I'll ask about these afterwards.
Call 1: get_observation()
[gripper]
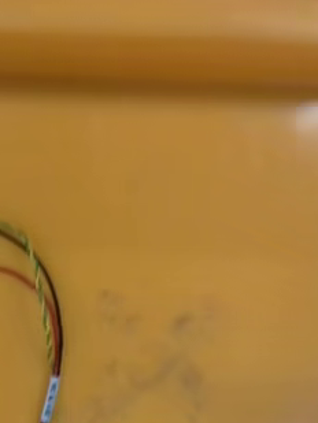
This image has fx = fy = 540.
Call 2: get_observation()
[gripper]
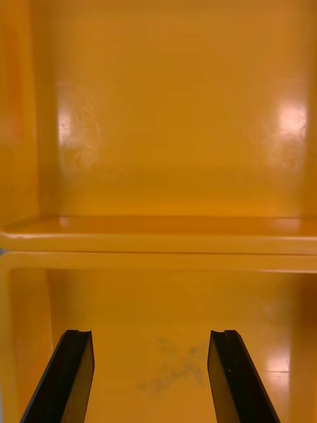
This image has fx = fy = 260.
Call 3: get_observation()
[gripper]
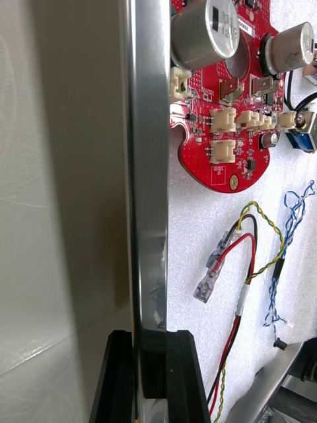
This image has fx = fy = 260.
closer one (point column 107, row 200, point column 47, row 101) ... point column 47, row 101
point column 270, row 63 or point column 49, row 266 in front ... point column 49, row 266
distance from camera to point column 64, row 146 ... 8.2 centimeters
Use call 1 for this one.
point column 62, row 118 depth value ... 23.5 centimeters
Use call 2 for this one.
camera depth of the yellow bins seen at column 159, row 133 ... 26.0 centimeters
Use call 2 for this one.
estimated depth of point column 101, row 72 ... 25.5 centimeters
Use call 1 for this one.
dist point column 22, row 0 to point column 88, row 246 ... 11.2 centimeters
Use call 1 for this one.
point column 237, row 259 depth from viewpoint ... 25.5 centimeters
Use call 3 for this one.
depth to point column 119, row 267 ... 11.2 centimeters
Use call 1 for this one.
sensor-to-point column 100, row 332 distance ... 24.9 centimeters
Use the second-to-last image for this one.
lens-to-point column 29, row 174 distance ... 26.1 centimeters
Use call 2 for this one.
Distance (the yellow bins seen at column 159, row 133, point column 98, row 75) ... 8.2 centimeters
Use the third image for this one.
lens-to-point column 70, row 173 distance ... 8.6 centimeters
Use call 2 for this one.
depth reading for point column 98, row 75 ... 25.6 centimeters
